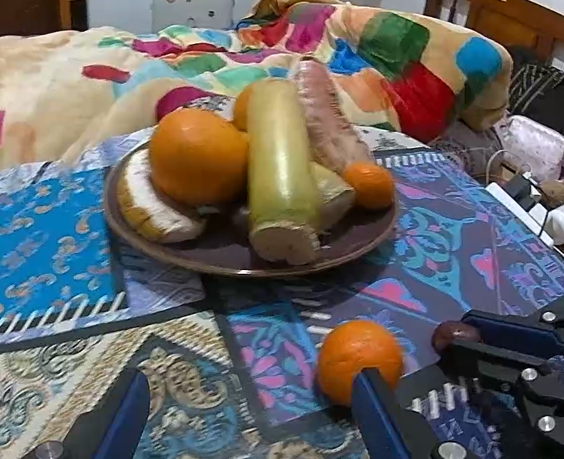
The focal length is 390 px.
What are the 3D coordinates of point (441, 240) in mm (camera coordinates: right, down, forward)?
(112, 5, 256)

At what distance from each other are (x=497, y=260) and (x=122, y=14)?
199.7 cm

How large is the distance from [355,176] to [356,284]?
0.219 ft

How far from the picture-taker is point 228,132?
207 millimetres

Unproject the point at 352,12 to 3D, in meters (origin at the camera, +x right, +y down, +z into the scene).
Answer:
(0.164, -0.490, 0.760)

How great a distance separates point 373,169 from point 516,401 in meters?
0.156

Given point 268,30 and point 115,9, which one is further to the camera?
point 115,9

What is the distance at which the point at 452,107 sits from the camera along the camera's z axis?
622mm

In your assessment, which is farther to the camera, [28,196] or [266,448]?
[28,196]

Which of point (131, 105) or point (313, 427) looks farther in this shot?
point (131, 105)

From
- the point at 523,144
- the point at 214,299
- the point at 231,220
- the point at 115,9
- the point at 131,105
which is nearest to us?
the point at 214,299

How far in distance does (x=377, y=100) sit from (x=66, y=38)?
2.308ft

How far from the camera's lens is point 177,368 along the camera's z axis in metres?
0.156

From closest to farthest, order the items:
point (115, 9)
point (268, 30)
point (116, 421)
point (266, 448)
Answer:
point (116, 421) → point (266, 448) → point (268, 30) → point (115, 9)

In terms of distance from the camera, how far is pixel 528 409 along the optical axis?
116 millimetres

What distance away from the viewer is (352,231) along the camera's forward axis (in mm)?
229

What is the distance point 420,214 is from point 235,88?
0.383m

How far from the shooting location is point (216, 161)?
19.8 centimetres

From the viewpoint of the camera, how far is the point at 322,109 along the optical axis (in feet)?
0.801

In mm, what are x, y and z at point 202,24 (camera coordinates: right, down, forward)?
(-327, -910, 1504)

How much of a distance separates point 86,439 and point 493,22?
1.670 m

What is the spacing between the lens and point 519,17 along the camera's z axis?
107.5 centimetres

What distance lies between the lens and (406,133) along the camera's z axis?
24.73 inches
